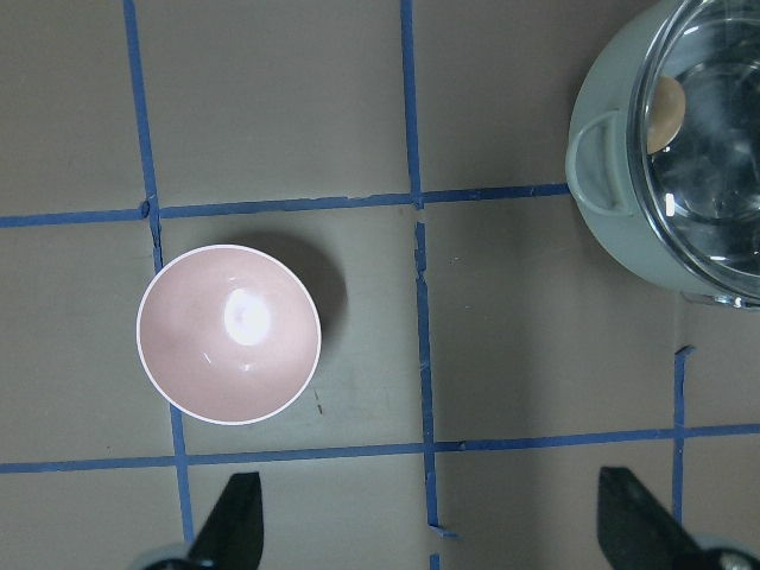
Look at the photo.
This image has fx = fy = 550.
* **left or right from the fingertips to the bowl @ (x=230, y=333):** Left
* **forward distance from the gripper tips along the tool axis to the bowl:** 13.5 in
